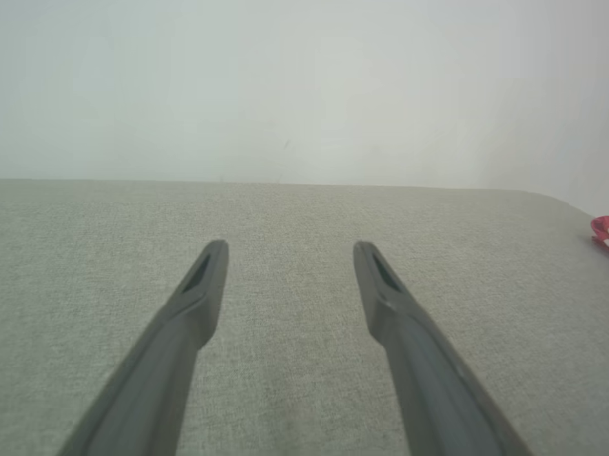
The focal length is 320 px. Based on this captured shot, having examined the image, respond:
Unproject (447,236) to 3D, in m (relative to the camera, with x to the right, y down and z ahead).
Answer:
(0.150, 0.009, 0.339)

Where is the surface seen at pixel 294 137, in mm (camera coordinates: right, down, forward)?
(-20, -162, 564)

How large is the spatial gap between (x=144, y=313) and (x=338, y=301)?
0.417 feet

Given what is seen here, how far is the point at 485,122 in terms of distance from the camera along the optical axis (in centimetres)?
68.3

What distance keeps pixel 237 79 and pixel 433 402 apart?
0.52 m

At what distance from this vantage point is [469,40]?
0.58m

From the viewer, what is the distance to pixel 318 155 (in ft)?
1.96

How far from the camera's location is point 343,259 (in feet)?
0.87

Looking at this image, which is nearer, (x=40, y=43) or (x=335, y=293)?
(x=335, y=293)

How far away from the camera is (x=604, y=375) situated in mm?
218

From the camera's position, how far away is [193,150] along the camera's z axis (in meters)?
0.51

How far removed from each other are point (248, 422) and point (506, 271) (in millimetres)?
270

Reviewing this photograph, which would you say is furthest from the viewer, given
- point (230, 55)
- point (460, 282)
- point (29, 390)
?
point (230, 55)

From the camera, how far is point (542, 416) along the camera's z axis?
18.3 centimetres

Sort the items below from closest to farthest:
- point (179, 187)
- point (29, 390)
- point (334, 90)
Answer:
point (29, 390), point (179, 187), point (334, 90)

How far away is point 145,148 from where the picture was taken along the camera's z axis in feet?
1.59

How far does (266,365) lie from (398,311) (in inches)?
4.51

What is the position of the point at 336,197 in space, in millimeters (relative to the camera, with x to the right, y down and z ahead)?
(38, -38, 387)

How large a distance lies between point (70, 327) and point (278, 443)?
129 mm

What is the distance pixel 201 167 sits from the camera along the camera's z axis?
53.1cm

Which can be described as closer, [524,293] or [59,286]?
[59,286]

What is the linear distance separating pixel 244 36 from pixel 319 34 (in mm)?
118

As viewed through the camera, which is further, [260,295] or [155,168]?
[155,168]
